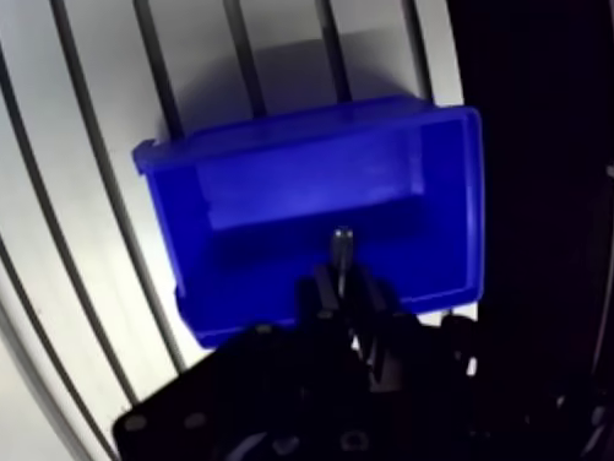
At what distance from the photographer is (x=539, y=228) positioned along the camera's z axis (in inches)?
54.86

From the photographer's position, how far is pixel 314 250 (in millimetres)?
289

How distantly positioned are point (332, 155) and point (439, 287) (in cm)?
9.8

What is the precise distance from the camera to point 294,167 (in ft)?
0.911

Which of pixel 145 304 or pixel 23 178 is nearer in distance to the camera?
pixel 23 178

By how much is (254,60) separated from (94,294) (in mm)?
189

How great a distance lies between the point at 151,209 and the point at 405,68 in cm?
17.6

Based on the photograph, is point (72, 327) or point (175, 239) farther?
point (72, 327)

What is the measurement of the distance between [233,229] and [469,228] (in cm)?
14.2

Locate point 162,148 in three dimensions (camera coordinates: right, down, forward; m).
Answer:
(-0.074, -0.043, 0.233)

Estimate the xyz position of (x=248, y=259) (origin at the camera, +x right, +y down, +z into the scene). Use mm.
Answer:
(-36, 18, 287)

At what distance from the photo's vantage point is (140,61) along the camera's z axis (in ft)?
0.810

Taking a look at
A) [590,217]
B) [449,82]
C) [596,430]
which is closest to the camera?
[596,430]

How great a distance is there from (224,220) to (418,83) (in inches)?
5.75

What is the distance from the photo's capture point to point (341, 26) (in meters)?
0.250

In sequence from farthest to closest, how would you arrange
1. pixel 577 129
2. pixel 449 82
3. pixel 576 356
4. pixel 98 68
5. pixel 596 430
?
pixel 576 356, pixel 577 129, pixel 449 82, pixel 98 68, pixel 596 430

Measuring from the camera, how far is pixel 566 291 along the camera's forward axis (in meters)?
1.505

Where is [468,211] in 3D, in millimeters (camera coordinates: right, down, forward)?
(80, -9, 224)

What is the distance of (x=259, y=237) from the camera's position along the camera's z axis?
29.1cm

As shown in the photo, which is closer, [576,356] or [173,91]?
[173,91]

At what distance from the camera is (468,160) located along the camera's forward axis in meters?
0.212

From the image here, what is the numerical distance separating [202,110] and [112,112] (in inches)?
2.17

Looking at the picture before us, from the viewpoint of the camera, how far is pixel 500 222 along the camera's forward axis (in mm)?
1363
